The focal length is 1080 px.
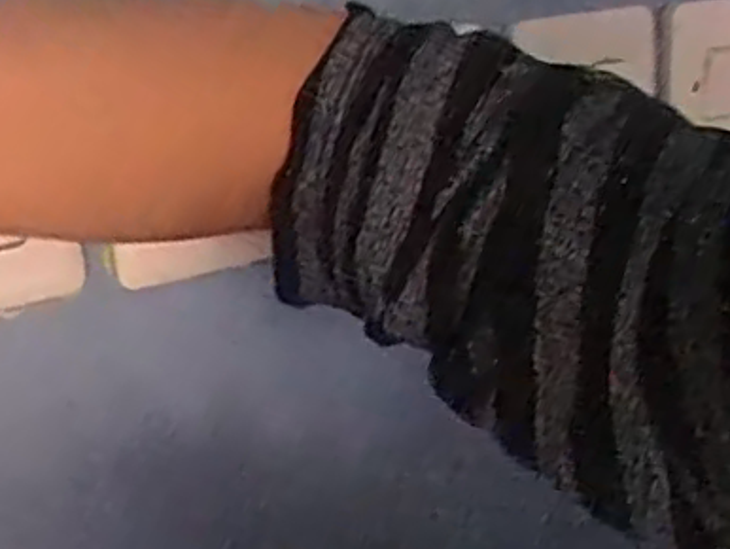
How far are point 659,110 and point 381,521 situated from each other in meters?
0.202

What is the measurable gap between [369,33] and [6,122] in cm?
10.0

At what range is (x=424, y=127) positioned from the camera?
0.906ft

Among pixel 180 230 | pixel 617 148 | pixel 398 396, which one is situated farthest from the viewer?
pixel 398 396

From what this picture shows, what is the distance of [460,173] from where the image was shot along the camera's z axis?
0.273 m

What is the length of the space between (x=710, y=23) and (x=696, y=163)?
0.270 m

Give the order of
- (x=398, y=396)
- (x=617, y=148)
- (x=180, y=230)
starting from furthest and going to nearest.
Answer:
1. (x=398, y=396)
2. (x=180, y=230)
3. (x=617, y=148)

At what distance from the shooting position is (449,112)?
0.277 meters

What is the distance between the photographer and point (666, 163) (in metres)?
0.269

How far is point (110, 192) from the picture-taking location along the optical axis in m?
0.294

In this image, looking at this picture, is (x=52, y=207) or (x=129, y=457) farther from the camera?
(x=129, y=457)

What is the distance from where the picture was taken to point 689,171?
26.6cm

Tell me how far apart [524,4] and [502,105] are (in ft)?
0.759

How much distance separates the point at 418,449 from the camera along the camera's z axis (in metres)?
0.406

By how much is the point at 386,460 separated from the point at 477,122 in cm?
17.3

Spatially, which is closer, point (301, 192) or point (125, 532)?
point (301, 192)

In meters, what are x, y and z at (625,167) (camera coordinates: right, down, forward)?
(0.066, -0.027, 0.270)

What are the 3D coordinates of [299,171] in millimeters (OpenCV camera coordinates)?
(-18, -28, 291)

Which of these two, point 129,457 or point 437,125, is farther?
point 129,457

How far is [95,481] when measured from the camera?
41.9 cm

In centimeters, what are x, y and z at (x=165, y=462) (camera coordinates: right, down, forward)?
(-7.6, 7.2, 41.8)

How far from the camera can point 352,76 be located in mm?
290

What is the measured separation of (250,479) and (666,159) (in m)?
0.219
